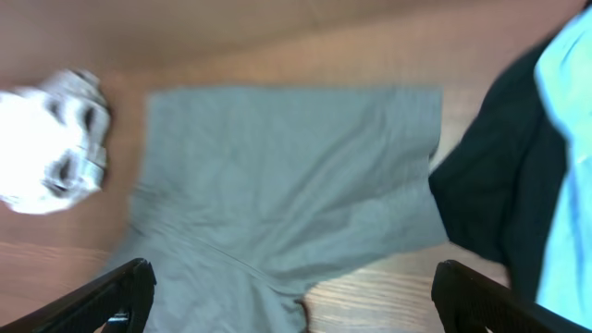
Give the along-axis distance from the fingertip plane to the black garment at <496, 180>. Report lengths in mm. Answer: approximately 250 mm
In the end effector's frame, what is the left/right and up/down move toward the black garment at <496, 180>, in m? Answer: right by 0.244 m, down by 0.096 m
